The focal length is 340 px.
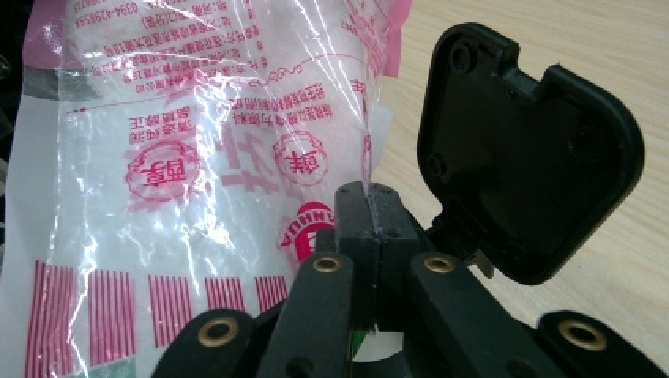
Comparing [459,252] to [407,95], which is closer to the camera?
[459,252]

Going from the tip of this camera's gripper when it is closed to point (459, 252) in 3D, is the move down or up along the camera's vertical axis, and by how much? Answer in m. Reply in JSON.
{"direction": "down", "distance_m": 0.020}

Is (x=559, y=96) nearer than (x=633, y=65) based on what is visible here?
Yes

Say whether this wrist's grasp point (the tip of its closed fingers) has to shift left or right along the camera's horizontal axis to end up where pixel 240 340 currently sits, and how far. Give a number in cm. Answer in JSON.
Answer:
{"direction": "left", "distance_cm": 2.4}

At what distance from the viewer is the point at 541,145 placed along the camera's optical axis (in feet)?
0.304

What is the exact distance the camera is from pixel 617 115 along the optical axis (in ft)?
0.238

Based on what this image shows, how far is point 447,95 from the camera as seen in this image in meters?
0.126

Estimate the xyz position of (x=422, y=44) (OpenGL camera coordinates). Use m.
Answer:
(0.098, 0.160, -0.380)

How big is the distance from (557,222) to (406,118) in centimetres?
23.2

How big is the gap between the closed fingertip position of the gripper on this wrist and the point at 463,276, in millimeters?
48

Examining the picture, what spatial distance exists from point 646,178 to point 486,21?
0.236 metres

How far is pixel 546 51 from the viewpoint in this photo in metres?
0.325

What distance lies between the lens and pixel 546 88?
0.085 metres

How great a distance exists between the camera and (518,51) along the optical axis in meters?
0.094

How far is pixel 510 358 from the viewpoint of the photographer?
4.8 centimetres

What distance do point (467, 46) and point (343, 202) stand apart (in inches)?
2.44

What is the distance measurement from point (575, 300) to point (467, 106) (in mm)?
152

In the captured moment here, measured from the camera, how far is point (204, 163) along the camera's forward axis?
0.164 meters

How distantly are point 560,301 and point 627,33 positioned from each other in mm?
276

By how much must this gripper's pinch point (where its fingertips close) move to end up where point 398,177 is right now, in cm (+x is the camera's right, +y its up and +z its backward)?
(4.3, 1.6, -16.6)

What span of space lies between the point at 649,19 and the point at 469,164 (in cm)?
34.1

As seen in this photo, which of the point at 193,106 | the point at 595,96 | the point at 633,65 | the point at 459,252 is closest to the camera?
the point at 595,96

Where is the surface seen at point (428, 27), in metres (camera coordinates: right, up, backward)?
(0.110, 0.188, -0.398)

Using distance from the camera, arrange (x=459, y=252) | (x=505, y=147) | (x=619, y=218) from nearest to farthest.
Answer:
(x=505, y=147) → (x=459, y=252) → (x=619, y=218)

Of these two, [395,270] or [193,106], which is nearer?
[395,270]

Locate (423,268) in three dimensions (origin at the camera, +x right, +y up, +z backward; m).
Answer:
(0.019, -0.017, -0.072)

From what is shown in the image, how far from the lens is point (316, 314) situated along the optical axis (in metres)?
0.059
